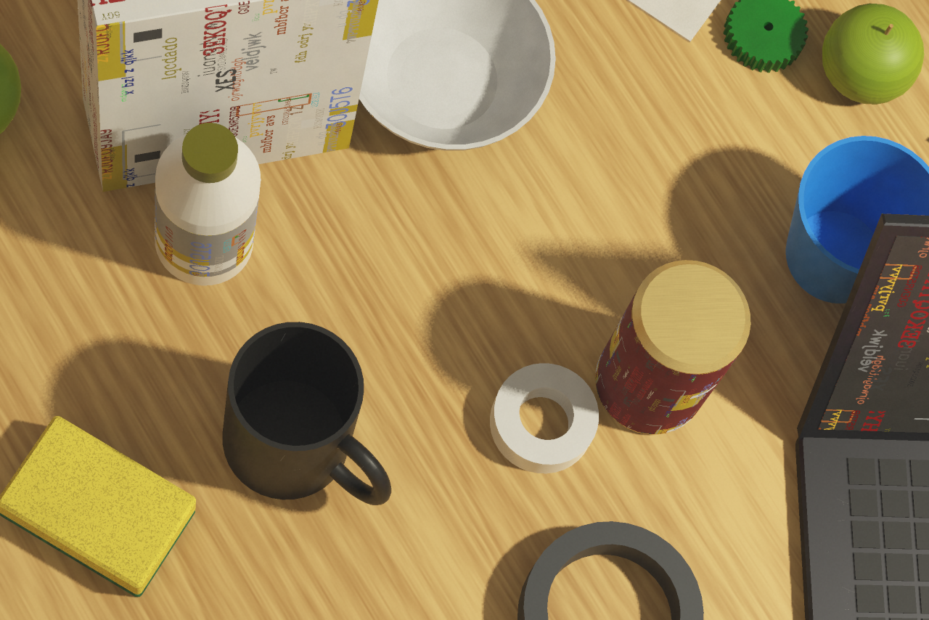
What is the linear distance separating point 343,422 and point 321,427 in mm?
13

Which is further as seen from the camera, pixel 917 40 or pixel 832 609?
pixel 917 40

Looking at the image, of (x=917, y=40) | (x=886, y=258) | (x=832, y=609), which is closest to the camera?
(x=886, y=258)

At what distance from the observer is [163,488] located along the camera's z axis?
1325 millimetres

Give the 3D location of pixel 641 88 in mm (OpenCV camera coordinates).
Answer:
(110, -138, 1476)

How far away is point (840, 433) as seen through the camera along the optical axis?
1.397 meters

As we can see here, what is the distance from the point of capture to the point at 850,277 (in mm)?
1375

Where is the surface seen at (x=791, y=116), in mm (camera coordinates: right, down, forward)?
(204, -121, 1482)

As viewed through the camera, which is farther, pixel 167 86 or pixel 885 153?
pixel 885 153

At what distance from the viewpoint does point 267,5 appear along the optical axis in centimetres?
122.9

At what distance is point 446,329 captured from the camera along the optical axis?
4.611 feet

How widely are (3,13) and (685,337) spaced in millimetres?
467

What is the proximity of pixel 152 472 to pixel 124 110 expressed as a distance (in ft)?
0.663

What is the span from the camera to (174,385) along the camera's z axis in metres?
1.373

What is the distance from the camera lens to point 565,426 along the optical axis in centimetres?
139.4

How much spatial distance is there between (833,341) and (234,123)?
1.185ft

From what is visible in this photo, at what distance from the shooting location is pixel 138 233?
1402mm
